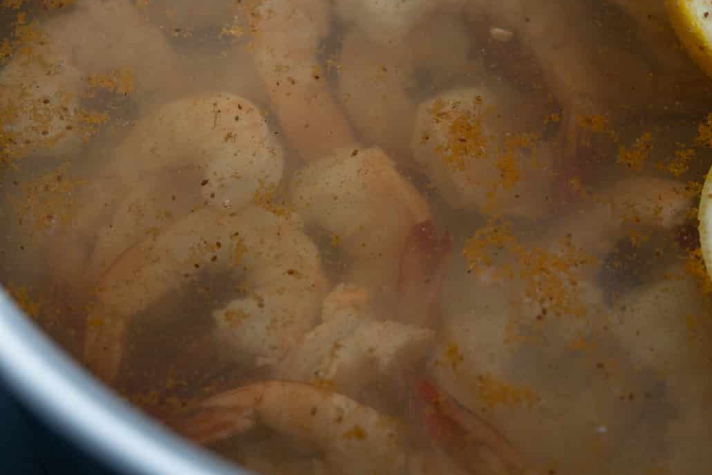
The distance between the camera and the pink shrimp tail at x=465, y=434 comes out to 41 centimetres.
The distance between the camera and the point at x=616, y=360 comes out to 43 centimetres.
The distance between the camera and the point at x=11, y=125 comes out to 46 centimetres.
